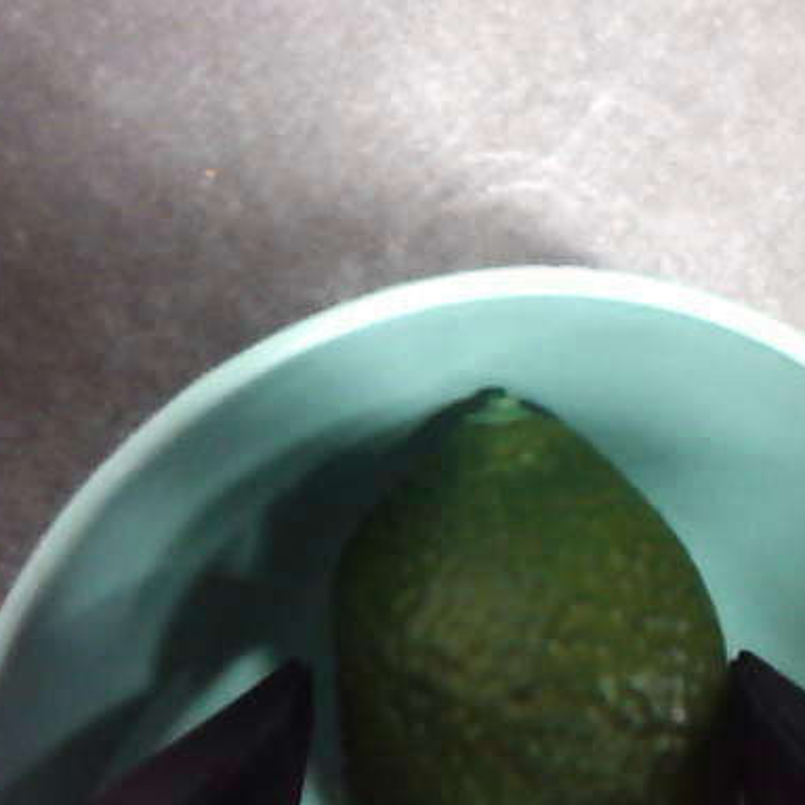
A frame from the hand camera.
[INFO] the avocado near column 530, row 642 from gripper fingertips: 0.028 meters
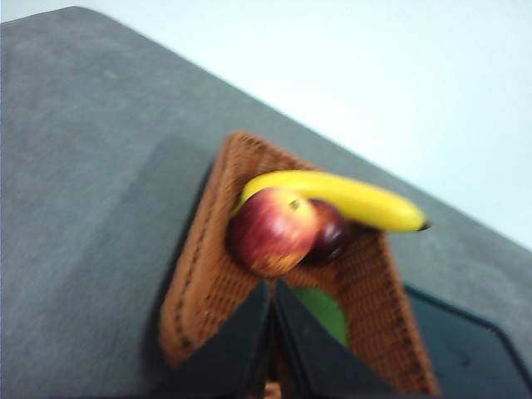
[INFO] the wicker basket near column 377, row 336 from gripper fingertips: 0.223 meters
